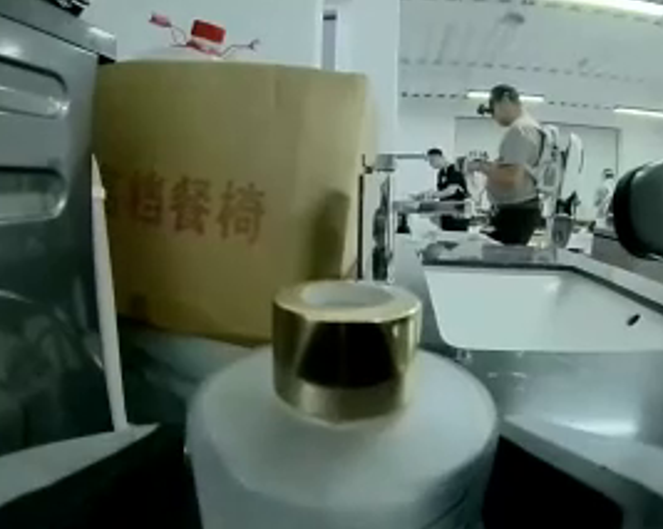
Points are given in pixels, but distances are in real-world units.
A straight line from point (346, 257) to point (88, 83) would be forty centimetres long.
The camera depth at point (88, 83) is thirty-three centimetres.
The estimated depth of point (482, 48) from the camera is four hundred one centimetres.
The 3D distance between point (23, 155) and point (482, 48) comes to five hundred centimetres.
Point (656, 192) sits seven centimetres from the camera.
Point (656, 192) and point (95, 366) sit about forty-nine centimetres from each other.
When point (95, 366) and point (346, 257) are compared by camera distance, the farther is point (346, 257).
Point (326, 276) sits fifty-seven centimetres from the camera.
